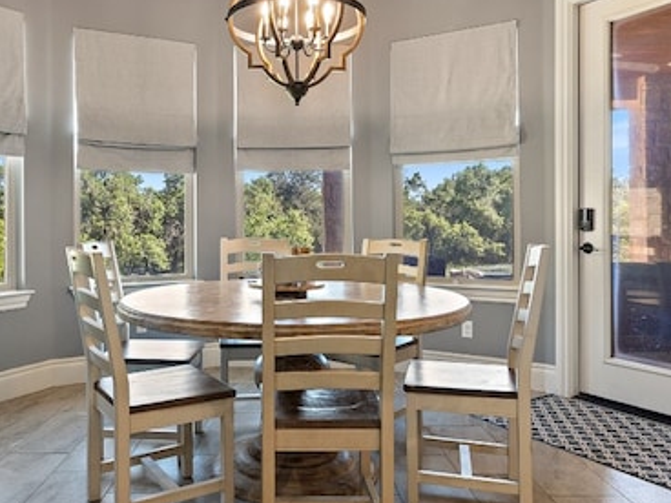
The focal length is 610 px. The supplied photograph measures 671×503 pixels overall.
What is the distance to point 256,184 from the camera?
4176 millimetres

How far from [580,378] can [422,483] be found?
167 cm

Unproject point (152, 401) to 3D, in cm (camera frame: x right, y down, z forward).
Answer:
(-60, 49, 196)

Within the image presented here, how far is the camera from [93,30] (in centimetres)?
363

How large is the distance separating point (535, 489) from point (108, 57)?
3301mm

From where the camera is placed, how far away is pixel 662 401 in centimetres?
329

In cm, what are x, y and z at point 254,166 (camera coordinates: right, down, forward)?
(-56, -58, 409)

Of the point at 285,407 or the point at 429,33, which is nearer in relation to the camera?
the point at 285,407

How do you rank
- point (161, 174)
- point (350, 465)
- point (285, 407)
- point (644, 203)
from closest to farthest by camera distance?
point (285, 407) < point (350, 465) < point (644, 203) < point (161, 174)

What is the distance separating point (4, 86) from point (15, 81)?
0.08 metres

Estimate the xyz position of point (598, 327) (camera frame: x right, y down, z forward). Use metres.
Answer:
(1.45, 0.41, 3.56)

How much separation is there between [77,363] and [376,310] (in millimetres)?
2615

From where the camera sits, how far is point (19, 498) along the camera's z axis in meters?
2.20

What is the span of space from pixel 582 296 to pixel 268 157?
211cm

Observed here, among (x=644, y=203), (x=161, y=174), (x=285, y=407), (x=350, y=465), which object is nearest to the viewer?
(x=285, y=407)

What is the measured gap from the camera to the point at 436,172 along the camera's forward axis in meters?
4.11

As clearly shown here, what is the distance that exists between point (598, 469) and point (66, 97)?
343cm

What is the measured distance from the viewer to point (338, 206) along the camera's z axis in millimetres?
4256

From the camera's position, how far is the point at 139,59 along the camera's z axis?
3779 mm

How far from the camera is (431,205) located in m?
4.14

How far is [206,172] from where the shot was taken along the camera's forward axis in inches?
159

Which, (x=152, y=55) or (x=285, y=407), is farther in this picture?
(x=152, y=55)

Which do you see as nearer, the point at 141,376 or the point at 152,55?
the point at 141,376
